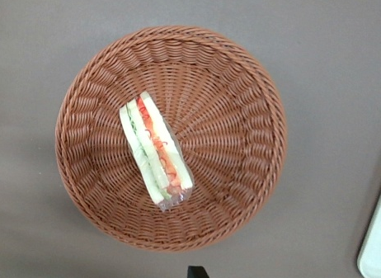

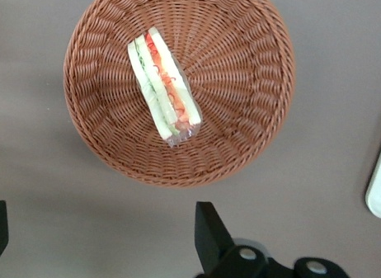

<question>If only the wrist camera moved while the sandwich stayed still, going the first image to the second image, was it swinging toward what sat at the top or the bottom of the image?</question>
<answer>the bottom</answer>
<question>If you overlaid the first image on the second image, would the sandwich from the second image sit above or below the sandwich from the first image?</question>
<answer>above</answer>
